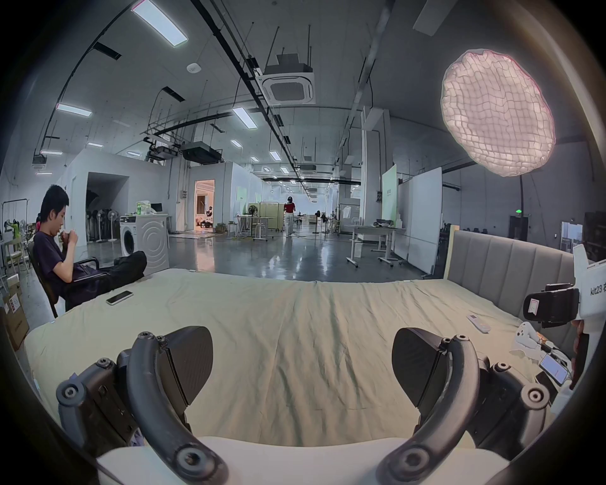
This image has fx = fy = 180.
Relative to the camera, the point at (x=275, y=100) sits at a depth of 2.89 m.
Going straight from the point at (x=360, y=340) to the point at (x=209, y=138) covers 7.99 m.
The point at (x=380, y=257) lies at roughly 3.70 m from the camera.
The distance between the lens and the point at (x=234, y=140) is 6.48 m.
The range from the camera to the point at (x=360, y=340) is 0.50 m.
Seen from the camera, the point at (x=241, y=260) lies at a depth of 3.32 m.
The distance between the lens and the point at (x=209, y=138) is 5.79 m.
